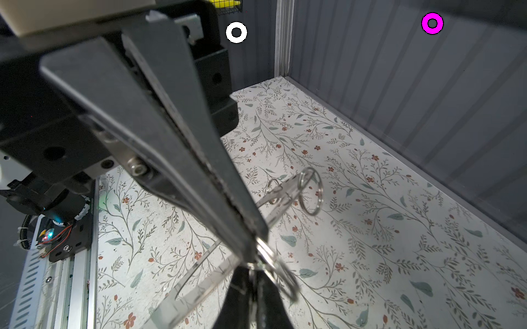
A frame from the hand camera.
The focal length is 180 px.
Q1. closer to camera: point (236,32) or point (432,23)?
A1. Point (432,23)

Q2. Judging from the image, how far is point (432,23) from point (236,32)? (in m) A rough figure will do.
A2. 0.53 m

